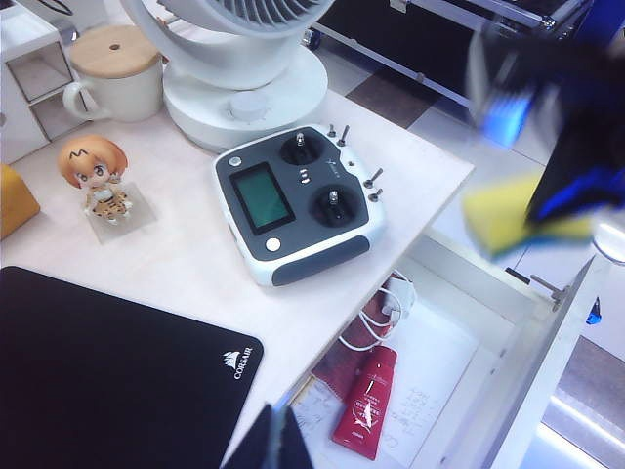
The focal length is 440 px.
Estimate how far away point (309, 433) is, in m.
0.513
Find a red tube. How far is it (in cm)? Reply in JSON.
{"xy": [367, 403], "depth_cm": 51.6}
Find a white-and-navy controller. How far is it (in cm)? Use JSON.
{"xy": [298, 200], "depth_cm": 44.2}
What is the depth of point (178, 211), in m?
0.491
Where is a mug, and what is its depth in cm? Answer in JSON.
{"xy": [116, 71], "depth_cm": 50.4}
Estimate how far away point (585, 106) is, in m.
0.250
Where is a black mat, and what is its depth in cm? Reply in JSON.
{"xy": [108, 371], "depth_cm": 37.9}
